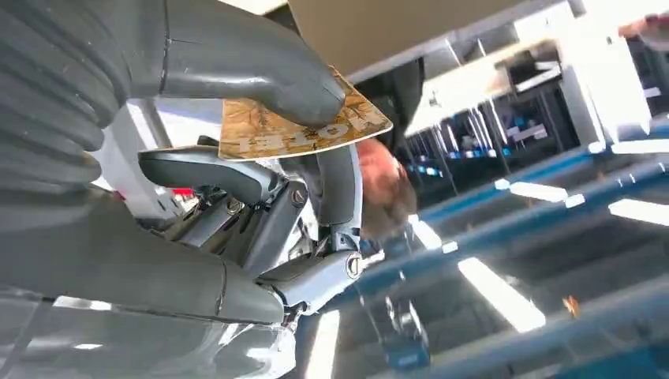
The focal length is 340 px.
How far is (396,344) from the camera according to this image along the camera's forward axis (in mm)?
2186

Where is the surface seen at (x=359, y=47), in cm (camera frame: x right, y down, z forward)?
(2.2, -13.0, 30.7)

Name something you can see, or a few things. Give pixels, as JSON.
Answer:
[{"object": "card", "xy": [303, 131]}]

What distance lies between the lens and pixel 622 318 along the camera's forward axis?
2.16 metres

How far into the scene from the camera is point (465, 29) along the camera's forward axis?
295 mm

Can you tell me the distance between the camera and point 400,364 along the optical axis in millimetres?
2141

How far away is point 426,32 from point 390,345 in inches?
87.81

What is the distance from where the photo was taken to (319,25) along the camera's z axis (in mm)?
319

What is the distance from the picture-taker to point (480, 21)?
0.956 feet

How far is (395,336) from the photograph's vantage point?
220.5 cm

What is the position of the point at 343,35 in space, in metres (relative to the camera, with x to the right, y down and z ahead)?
(0.008, -0.144, 0.312)

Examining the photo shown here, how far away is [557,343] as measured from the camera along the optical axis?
2195 mm
